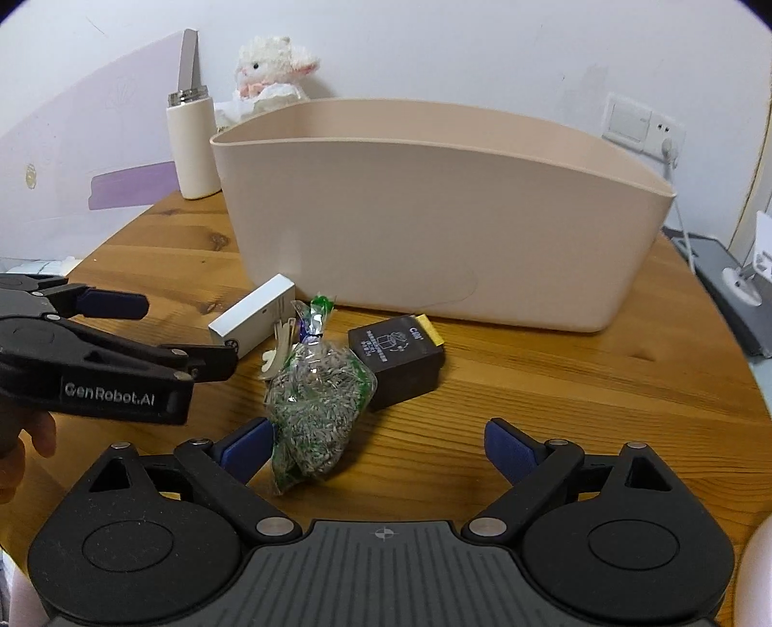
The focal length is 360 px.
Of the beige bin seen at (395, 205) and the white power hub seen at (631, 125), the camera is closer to the beige bin.
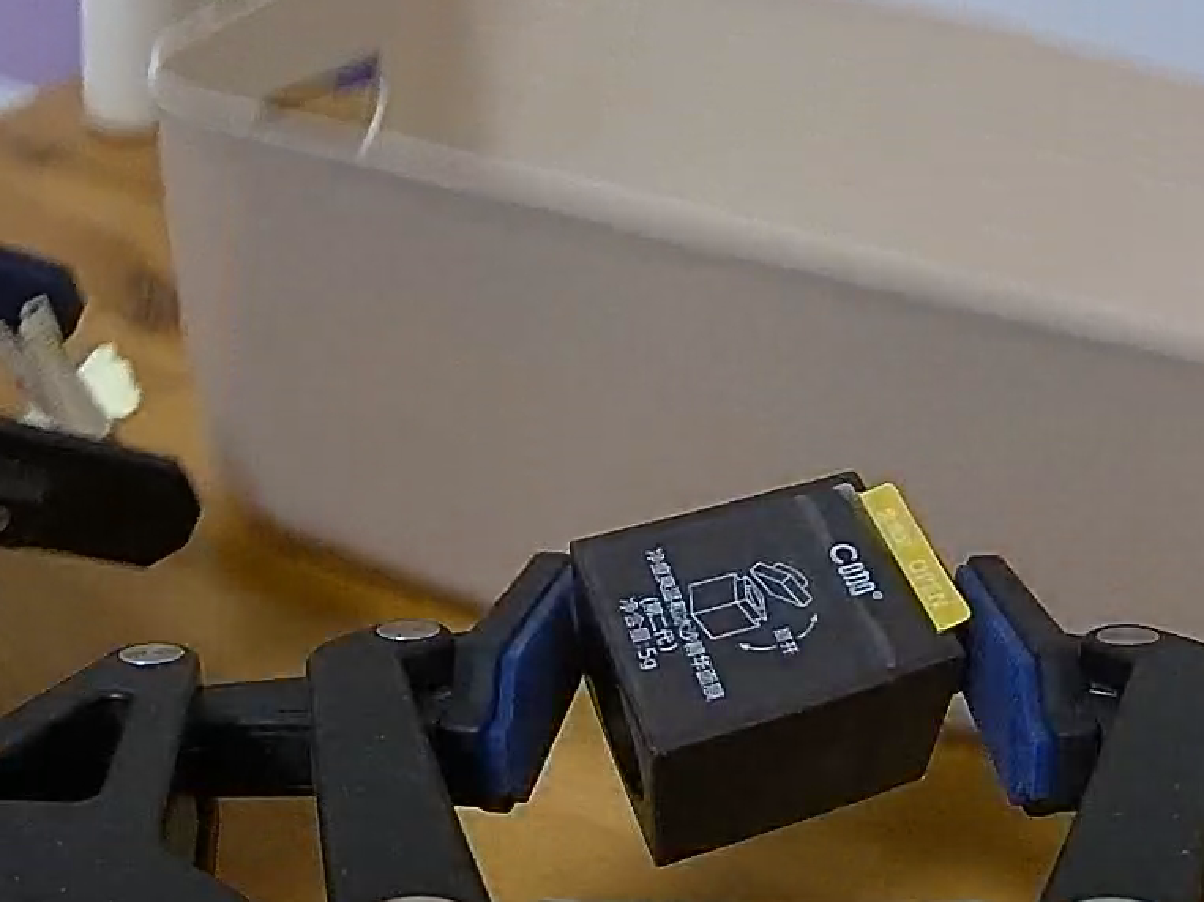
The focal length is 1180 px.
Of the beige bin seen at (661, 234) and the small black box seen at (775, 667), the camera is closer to the small black box.
